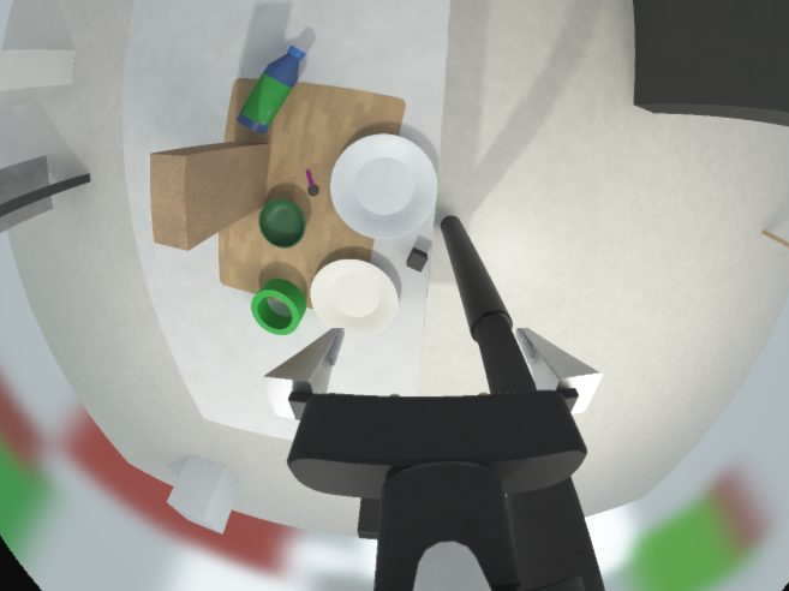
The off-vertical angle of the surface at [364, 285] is 89°.
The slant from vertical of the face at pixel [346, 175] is 64°.
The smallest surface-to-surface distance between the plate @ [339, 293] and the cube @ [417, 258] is 41 mm.
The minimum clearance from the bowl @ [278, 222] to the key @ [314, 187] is 28 mm.
